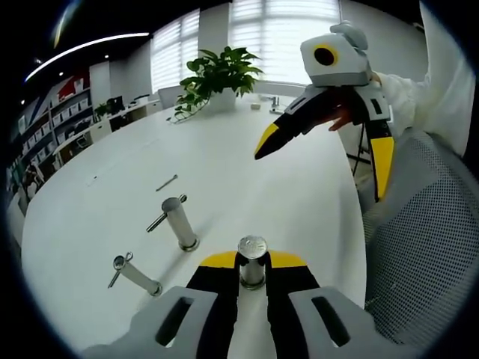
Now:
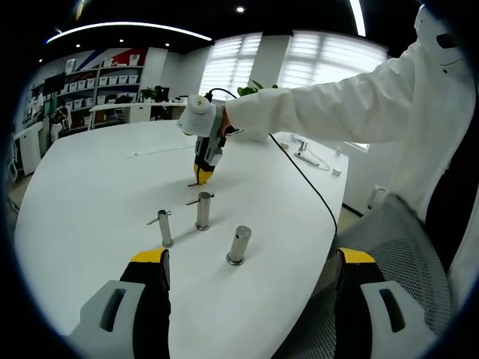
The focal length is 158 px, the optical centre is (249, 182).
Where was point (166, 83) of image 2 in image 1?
[117, 92]
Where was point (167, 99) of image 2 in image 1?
[123, 107]
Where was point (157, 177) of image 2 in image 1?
[120, 195]
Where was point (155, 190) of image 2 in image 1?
[120, 214]
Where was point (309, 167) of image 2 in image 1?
hidden
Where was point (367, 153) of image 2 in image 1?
hidden
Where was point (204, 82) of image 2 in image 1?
[154, 76]
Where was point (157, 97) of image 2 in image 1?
[113, 109]
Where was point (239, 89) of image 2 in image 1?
[189, 64]
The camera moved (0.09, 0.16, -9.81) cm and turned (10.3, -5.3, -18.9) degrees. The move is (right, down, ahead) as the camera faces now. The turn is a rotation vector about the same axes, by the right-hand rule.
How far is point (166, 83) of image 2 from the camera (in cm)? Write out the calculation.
Match in image 1: (117, 92)
Lens distortion: too large to triangulate
Depth ≈ 397.8 cm
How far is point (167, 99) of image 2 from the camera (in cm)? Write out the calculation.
Match in image 1: (123, 107)
Lens distortion: too large to triangulate
Depth ≈ 294.3 cm
